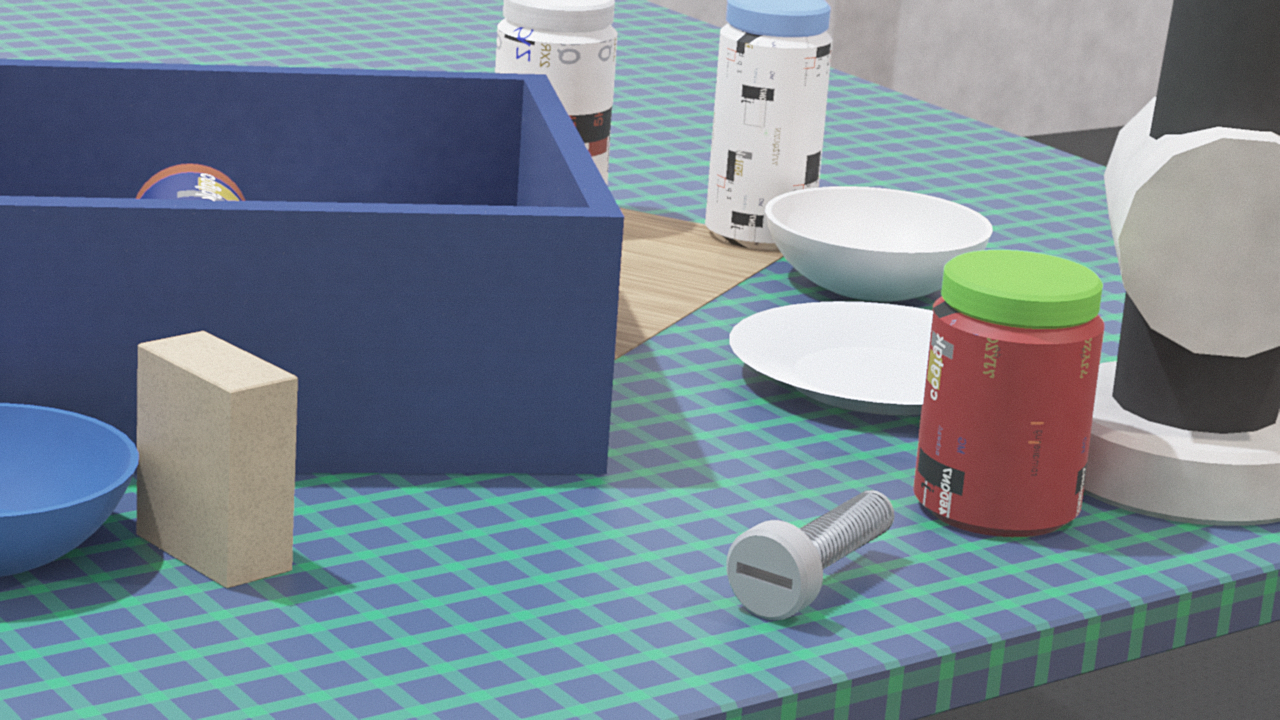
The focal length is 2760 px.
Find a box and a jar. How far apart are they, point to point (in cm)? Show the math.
Box: pixel (216, 457), depth ~ 108.2 cm
Jar: pixel (1009, 393), depth ~ 117.3 cm
Offset in the image plane ~ 32.4 cm
Depth offset = 117.3 - 108.2 = 9.1 cm
Total distance = sqrt(offset in the image plane**2 + depth offset**2) = sqrt(32.4**2 + 9.1**2) = 33.7 cm
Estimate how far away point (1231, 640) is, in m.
2.77
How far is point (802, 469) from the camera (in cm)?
126.1
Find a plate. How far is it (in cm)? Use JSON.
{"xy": [842, 353], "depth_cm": 140.8}
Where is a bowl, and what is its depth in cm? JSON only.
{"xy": [875, 230], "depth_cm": 157.5}
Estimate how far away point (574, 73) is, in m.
1.53
